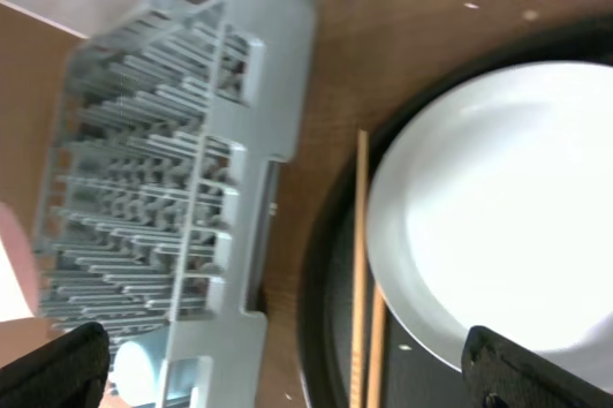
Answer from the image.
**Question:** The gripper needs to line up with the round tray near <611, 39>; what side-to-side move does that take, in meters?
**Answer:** 0.179 m right

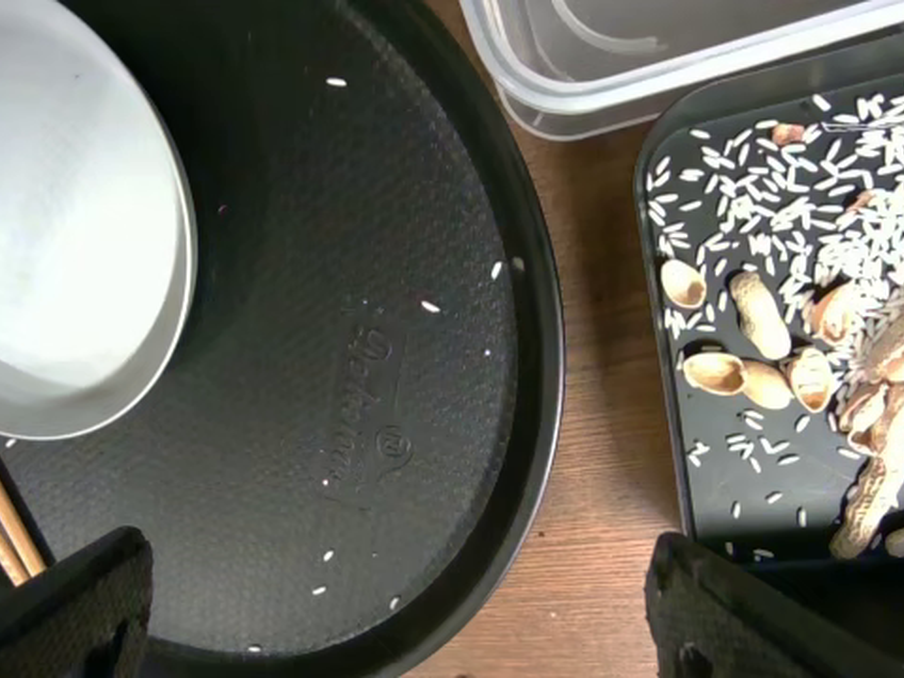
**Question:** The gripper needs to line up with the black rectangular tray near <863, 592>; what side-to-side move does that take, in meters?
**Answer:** 0.166 m right

